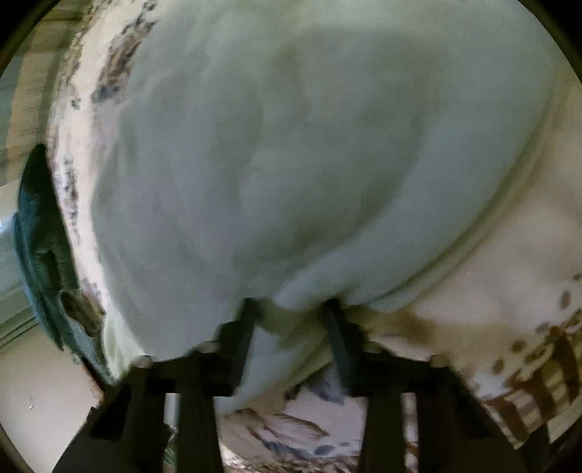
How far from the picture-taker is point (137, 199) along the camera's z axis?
0.131 m

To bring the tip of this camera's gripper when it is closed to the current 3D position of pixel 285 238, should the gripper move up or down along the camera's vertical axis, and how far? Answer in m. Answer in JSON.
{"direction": "up", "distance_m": 0.039}

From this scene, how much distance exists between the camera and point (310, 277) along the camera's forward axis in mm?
107

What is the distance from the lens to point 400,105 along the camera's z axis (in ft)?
0.235

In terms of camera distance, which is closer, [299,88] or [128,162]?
[299,88]

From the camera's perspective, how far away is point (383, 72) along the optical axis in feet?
0.222

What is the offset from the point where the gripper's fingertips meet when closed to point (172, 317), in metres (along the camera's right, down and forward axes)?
(-0.093, 0.020, 0.021)

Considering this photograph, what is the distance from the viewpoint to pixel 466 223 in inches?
3.06

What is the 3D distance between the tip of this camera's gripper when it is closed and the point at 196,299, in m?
0.065

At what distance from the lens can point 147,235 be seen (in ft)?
0.445

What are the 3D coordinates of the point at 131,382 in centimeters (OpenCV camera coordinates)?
(-5.4, 4.7, 5.0)

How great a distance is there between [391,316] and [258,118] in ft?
0.399

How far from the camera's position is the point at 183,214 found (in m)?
0.121

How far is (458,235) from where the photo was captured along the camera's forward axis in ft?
0.267

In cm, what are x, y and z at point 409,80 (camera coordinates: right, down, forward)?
(5.1, -7.1, 6.6)

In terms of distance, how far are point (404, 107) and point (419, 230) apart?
0.177 ft

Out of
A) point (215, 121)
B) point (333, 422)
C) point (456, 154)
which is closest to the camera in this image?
point (456, 154)

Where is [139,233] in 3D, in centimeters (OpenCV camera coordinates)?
(-11.3, -0.9, 13.8)

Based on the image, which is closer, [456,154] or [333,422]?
[456,154]

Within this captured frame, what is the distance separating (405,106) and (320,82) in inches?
1.48

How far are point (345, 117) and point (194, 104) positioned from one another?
0.082 meters

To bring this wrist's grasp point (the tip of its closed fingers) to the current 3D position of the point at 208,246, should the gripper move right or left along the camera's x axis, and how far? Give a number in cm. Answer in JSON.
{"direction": "left", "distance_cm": 4.8}

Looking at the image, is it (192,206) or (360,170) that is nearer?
(360,170)

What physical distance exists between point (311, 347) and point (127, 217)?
6.43 inches

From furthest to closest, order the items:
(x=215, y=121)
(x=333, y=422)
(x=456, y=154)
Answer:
(x=333, y=422), (x=215, y=121), (x=456, y=154)

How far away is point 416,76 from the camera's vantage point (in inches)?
2.55

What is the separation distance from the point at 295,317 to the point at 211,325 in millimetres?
64
